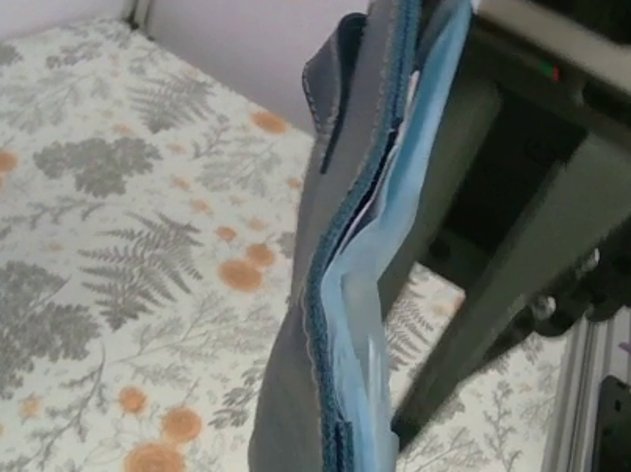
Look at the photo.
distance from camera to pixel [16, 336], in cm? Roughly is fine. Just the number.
49
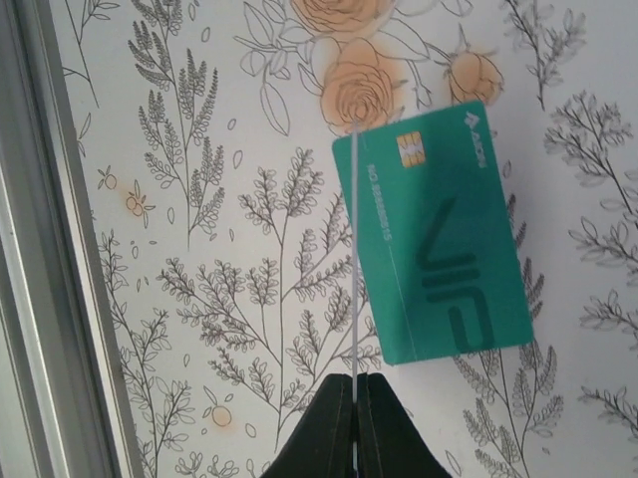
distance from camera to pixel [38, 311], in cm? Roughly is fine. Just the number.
20
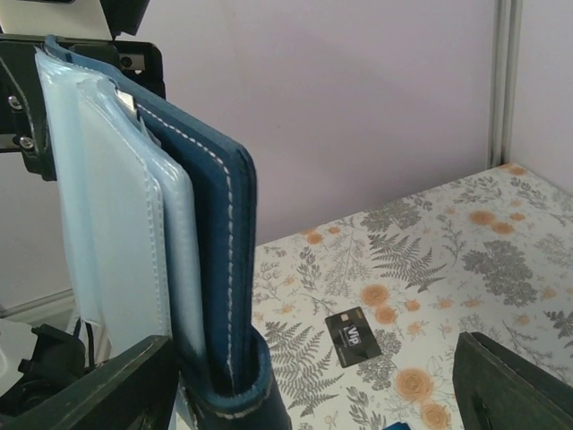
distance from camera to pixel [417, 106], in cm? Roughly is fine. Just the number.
68
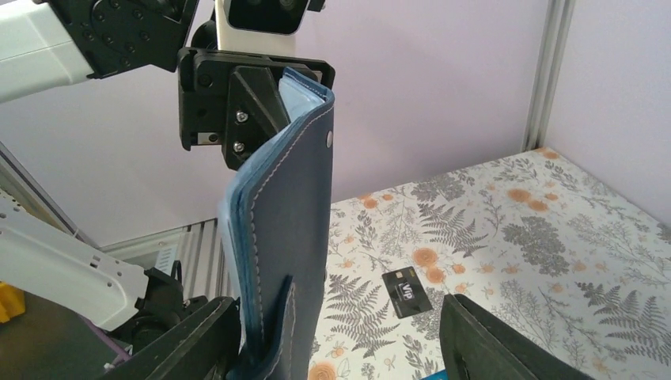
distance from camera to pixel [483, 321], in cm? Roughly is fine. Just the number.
7
